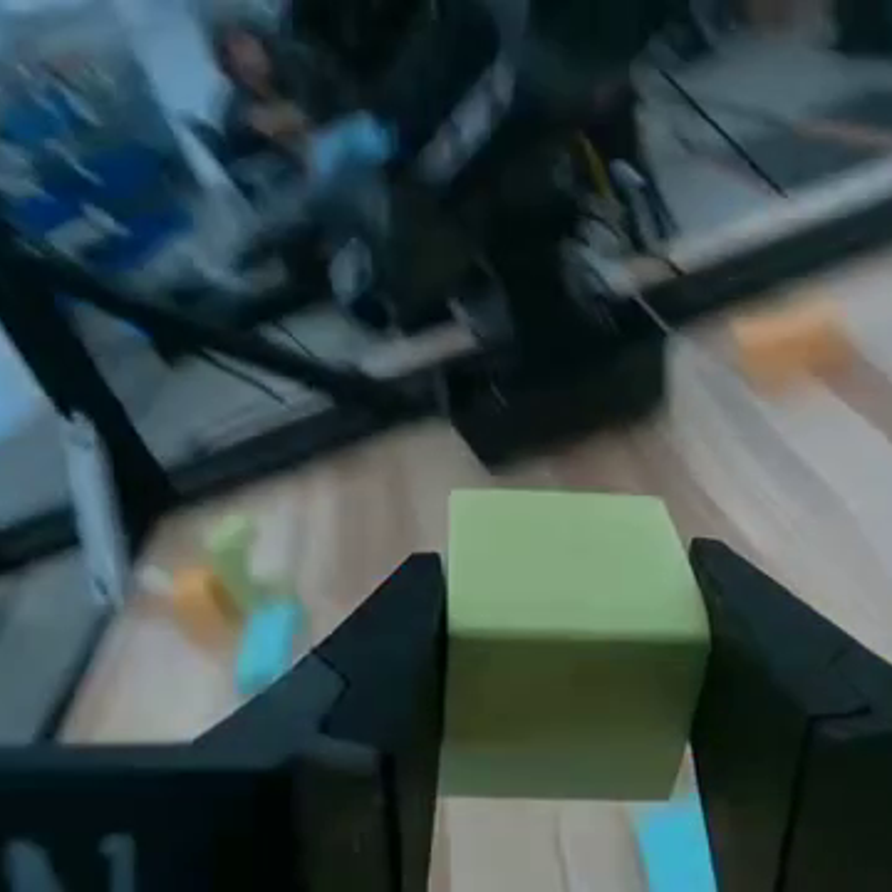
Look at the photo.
What distance separates the orange block at 789,338 from the camera? Give it in metres. Approximately 0.510 m
Range to the light-blue block at 271,630? Give it in metres. Approximately 0.457 m
Width across the orange block at 789,338, please. Give it in metres. Approximately 0.066 m
